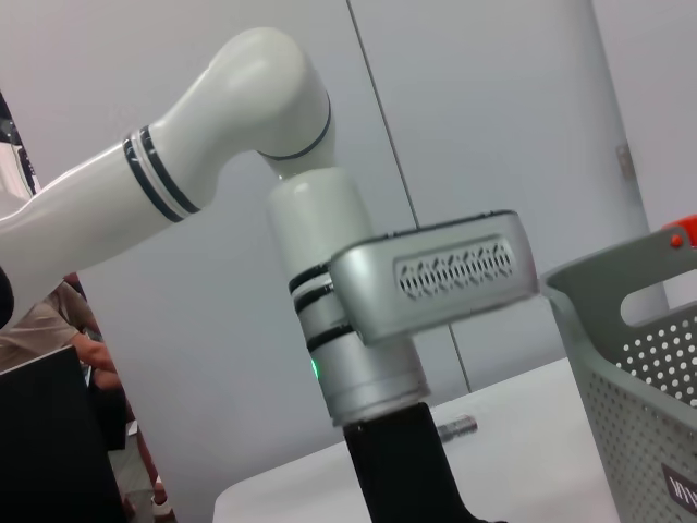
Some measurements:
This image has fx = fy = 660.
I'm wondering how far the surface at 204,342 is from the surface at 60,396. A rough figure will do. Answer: 19 cm
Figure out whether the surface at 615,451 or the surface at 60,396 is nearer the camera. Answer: the surface at 615,451
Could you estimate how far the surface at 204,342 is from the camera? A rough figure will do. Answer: 79 cm
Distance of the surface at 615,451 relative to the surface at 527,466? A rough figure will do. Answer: 21 cm
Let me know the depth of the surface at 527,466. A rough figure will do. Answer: 61 cm
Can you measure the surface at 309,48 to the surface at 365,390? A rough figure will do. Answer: 50 cm
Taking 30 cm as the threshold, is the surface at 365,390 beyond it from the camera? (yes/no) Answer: yes
